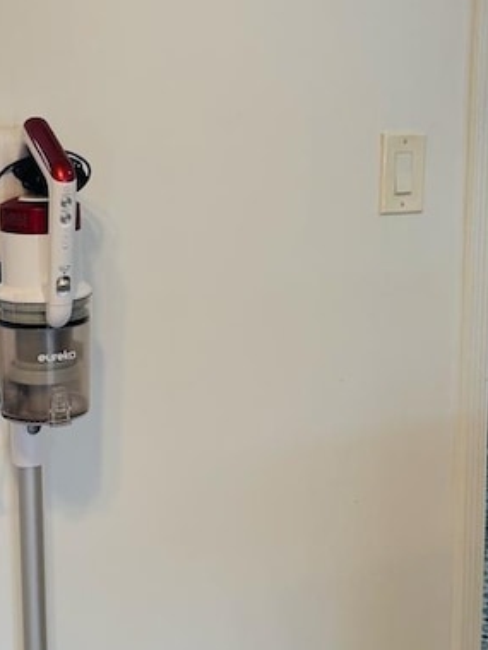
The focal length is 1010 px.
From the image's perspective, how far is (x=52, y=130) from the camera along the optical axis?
1293mm

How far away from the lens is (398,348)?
166 centimetres

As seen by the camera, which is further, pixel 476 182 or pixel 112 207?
pixel 476 182

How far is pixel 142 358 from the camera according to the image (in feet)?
4.80

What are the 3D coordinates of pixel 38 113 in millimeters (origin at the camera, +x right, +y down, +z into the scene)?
(-272, -280, 1309)

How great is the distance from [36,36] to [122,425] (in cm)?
56

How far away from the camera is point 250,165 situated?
148 centimetres

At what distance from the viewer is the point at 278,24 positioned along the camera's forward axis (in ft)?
4.76

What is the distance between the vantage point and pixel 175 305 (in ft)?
4.82

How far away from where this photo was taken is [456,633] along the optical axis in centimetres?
184

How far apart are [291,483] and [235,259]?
1.25 feet

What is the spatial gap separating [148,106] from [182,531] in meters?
0.64

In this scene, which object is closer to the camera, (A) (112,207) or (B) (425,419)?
(A) (112,207)

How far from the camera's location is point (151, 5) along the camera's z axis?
136 cm

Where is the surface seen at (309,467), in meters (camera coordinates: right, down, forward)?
(0.10, 0.23, 1.63)

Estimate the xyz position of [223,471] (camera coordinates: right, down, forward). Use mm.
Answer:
(-33, 223, 1563)

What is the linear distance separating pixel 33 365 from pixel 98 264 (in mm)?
217

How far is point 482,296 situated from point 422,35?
45cm

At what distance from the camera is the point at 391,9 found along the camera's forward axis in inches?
60.1

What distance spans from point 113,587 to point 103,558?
0.05 meters
